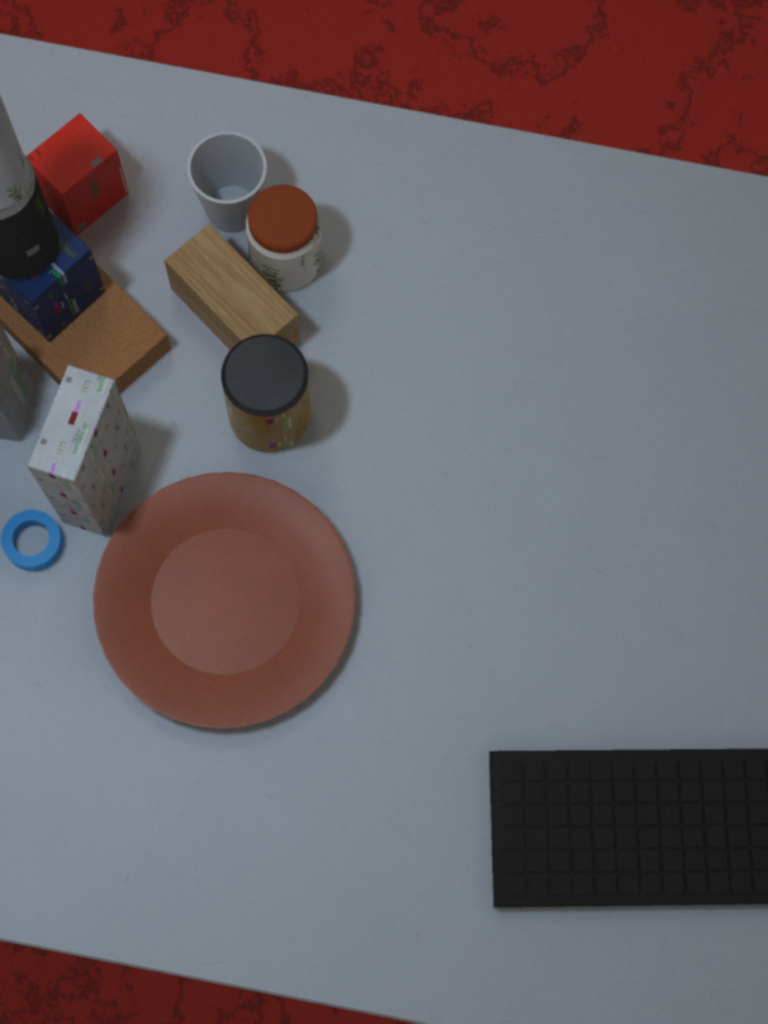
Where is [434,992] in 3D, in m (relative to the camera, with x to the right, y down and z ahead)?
(0.042, 0.398, 1.342)

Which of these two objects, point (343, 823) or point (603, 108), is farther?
point (603, 108)

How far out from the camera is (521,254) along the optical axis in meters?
1.519

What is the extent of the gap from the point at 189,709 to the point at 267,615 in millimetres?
107

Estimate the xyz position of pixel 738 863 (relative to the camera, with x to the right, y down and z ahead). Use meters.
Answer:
(0.298, 0.295, 1.360)

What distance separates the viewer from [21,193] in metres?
1.235

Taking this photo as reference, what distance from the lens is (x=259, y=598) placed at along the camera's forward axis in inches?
55.96

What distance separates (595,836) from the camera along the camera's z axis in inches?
53.65

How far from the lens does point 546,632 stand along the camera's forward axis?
1425 mm

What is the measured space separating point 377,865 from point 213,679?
0.212 metres

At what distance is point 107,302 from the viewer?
4.773 ft

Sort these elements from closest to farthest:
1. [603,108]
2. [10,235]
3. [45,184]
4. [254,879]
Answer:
[10,235] → [254,879] → [45,184] → [603,108]

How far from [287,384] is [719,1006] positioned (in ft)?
2.071

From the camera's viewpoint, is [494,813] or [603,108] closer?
[494,813]

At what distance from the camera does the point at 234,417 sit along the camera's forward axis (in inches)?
55.08

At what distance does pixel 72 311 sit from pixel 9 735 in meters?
0.374

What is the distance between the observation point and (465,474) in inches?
57.51
